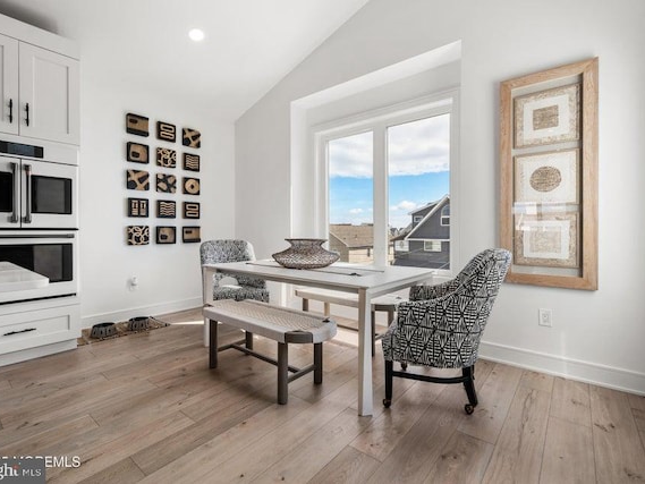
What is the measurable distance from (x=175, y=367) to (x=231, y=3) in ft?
10.1

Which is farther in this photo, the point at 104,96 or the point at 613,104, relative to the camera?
the point at 104,96

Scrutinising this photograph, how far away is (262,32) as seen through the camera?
3.54 meters

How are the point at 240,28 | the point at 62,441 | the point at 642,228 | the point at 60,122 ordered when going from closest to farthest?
the point at 62,441, the point at 642,228, the point at 60,122, the point at 240,28

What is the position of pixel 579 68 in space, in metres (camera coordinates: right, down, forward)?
(1.67, -1.12, 2.28)

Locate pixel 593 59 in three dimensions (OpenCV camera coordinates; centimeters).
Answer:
(173, -116, 224)

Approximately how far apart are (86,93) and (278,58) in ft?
6.42

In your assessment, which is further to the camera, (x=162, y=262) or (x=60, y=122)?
(x=162, y=262)

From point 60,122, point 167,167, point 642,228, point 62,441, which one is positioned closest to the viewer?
point 62,441

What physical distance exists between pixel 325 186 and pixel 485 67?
2155 mm

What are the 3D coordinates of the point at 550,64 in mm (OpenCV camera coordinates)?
(1572, -1227, 2428)

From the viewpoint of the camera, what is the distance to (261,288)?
11.6 ft

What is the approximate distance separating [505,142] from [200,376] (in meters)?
2.72

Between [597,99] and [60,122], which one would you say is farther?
[60,122]

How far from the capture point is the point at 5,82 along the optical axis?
260 cm

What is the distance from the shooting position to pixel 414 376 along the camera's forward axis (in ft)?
6.55

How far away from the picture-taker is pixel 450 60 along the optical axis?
10.4 feet

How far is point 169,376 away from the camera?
8.03ft

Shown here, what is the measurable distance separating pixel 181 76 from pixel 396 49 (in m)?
2.28

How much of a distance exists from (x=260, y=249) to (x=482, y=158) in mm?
2862

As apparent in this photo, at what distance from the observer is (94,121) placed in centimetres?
363

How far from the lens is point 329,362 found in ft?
8.98

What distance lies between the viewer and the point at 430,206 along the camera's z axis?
11.5ft
